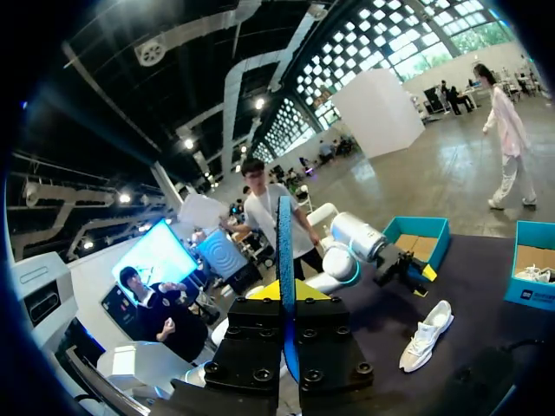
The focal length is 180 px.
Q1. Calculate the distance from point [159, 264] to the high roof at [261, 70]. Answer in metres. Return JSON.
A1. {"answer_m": 6.47}

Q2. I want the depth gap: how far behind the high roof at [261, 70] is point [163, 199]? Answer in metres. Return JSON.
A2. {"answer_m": 1.19}

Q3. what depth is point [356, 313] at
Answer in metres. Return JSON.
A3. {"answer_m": 0.76}

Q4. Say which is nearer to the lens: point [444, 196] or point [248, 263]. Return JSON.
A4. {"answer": "point [444, 196]"}

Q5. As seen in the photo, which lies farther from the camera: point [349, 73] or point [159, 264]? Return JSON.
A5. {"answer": "point [349, 73]"}

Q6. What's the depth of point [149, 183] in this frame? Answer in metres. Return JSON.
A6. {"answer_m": 5.53}

